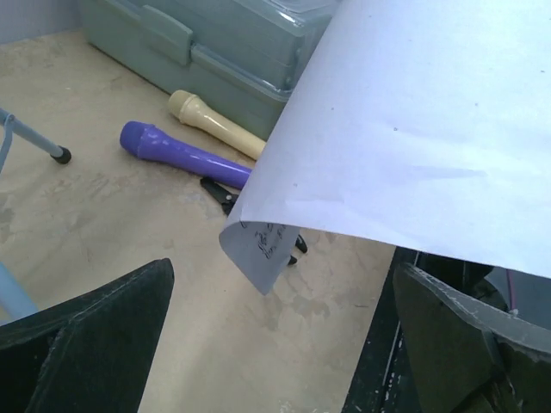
Between the spot at pixel (542, 200) and the spot at pixel (73, 230), the one that lies farther from the camera is the spot at pixel (73, 230).
The real-world distance between the spot at pixel (325, 252) and the spot at pixel (542, 200) is approximately 388 millimetres.
Between the spot at pixel (313, 363) and the spot at pixel (33, 169), the nearer to the camera turns out to be the spot at pixel (313, 363).
Measured from the camera, the spot at pixel (68, 372) is 84 millimetres away.
Along the camera's viewing axis, the spot at pixel (74, 342) is 86 millimetres out.
From the viewpoint of this photo, the spot at pixel (325, 252) is 512 millimetres away.
